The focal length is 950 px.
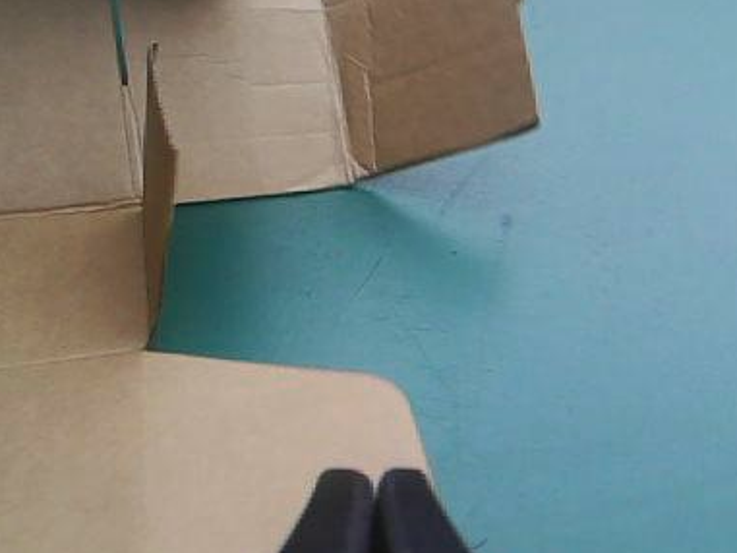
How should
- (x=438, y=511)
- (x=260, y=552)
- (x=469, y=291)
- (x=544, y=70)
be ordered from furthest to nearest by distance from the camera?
(x=544, y=70)
(x=469, y=291)
(x=260, y=552)
(x=438, y=511)

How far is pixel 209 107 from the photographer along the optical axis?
0.459 metres

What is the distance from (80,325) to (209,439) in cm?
7.7

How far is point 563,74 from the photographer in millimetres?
560

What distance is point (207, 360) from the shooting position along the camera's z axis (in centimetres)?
36.8

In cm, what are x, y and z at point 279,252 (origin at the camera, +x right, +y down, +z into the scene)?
(-4.0, -1.1, 42.4)

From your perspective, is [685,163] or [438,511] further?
[685,163]

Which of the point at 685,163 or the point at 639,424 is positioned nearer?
the point at 639,424

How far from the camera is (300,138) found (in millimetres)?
466

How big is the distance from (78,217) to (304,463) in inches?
6.20

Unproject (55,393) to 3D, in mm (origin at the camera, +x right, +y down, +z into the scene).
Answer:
(-115, 43, 351)

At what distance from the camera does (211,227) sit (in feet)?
1.424

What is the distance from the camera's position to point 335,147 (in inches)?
18.48

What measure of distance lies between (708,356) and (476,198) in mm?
133

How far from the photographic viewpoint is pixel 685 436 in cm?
35.3

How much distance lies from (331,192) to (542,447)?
6.88 inches

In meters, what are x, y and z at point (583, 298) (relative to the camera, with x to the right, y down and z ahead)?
(0.092, 0.010, 0.409)

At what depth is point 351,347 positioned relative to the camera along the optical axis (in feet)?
1.244

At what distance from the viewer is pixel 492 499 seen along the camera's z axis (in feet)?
1.071

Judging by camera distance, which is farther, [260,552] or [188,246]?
[188,246]

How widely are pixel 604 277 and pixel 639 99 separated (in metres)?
0.164

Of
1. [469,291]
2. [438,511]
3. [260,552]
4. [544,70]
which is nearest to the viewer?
[438,511]

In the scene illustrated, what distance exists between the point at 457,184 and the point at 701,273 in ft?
0.396
